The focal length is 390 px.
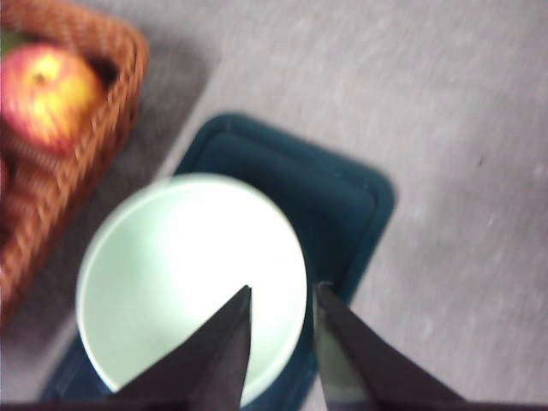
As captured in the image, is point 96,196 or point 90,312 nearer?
point 90,312

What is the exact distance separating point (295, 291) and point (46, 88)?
0.20 m

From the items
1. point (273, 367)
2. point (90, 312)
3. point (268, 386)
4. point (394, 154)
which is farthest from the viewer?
point (394, 154)

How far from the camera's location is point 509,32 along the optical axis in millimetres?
300

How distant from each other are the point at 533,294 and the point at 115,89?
30.3 centimetres

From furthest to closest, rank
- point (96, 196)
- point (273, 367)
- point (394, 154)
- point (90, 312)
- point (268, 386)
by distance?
point (96, 196), point (394, 154), point (268, 386), point (90, 312), point (273, 367)

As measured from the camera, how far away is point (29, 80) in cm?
25.1

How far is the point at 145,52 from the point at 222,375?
0.24 meters

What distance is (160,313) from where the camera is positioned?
0.856 feet

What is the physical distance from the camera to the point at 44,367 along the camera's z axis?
0.28 meters

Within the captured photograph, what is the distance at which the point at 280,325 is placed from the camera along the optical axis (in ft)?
0.73

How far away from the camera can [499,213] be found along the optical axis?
0.27 metres

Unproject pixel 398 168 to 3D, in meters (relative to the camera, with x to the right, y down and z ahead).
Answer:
(0.086, -0.026, 0.284)

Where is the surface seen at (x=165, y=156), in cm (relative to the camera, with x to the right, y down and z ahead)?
(-9.3, -3.9, 31.0)

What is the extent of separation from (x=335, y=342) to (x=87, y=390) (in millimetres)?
251

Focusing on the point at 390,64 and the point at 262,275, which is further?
the point at 390,64

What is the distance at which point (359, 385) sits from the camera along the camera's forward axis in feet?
0.24

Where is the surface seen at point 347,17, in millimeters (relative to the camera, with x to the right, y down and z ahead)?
(54, -155, 322)

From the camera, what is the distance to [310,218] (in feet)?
0.92

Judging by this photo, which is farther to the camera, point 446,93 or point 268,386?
point 446,93

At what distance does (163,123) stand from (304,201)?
0.14 metres

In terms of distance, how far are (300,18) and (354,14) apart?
0.04m

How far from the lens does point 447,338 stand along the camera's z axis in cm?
25.1
